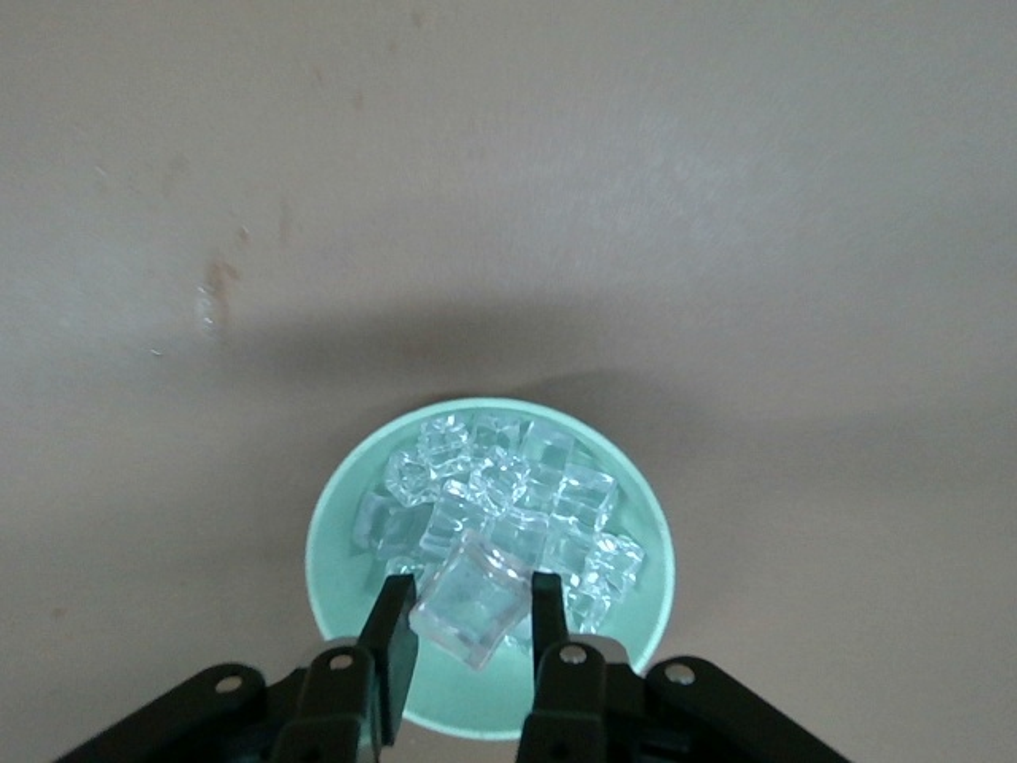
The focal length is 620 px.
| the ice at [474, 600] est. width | 24 millimeters |
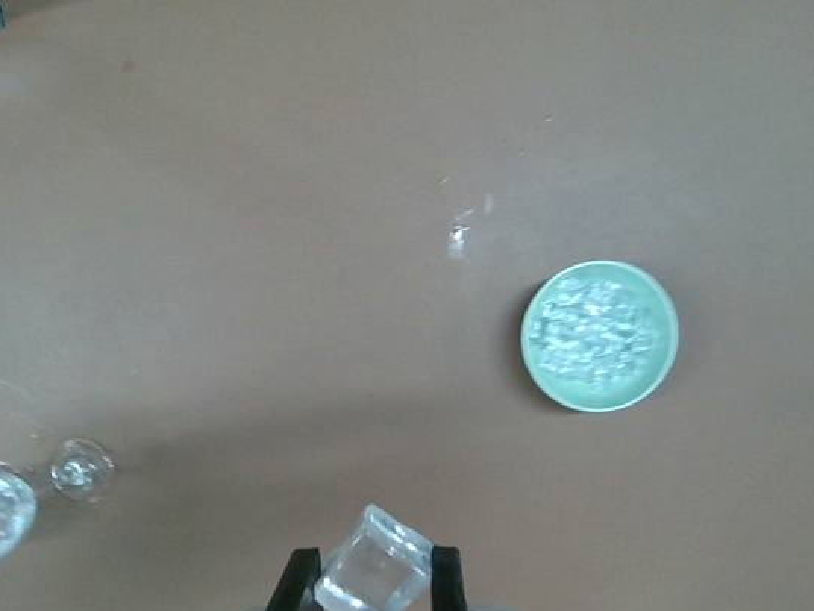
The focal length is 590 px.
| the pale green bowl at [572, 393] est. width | 138 millimeters |
